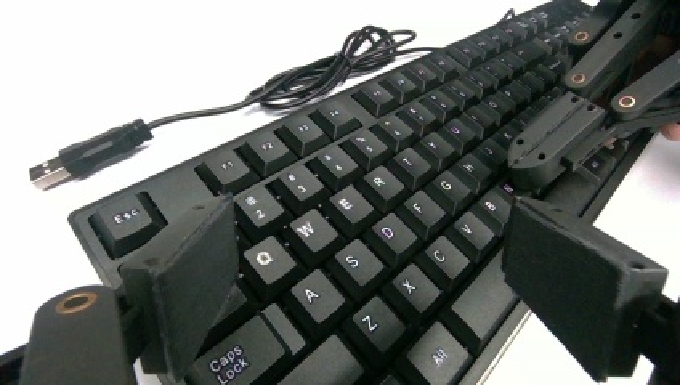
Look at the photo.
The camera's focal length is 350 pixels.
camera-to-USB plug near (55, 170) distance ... 13.5 centimetres
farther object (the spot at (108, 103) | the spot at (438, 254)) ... the spot at (108, 103)
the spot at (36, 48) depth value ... 18.2 centimetres
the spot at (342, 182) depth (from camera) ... 14.1 centimetres
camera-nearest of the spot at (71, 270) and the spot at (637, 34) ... the spot at (71, 270)
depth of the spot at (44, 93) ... 16.5 centimetres
